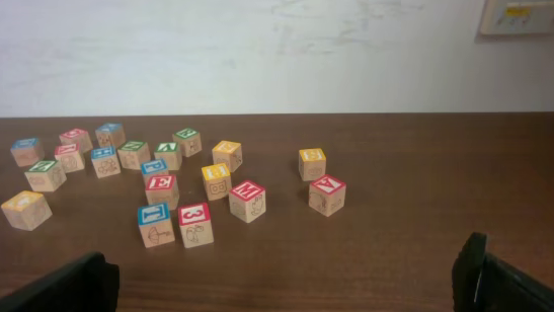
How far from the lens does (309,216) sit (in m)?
0.373

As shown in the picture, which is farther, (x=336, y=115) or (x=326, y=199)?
(x=336, y=115)

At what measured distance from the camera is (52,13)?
1.764 ft

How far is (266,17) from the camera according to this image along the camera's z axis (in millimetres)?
541

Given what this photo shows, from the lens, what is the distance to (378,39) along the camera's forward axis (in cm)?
55.9

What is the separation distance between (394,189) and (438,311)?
0.168 metres

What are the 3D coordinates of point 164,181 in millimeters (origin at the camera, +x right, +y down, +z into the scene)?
(-131, 30, 380)

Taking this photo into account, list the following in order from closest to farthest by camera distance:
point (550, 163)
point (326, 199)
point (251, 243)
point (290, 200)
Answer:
point (251, 243), point (326, 199), point (290, 200), point (550, 163)

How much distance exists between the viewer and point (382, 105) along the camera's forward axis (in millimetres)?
623

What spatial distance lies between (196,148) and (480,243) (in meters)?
0.447

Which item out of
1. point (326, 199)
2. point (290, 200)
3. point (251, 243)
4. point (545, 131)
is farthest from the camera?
point (545, 131)

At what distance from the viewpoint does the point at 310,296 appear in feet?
0.927

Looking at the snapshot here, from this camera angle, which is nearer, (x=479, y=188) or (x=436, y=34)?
(x=479, y=188)

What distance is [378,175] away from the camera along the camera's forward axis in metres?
0.441

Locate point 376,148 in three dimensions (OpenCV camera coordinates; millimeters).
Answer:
(152, -12, 508)

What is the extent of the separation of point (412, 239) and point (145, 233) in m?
0.271

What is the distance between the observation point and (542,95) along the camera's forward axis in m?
0.611

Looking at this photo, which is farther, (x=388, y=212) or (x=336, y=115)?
(x=336, y=115)

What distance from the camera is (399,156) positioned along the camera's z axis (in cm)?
48.6

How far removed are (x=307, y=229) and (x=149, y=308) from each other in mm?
169

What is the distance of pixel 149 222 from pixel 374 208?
0.247 m

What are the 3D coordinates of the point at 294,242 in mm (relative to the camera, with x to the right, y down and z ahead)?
(17, 88, 337)

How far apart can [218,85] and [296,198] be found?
0.300 m
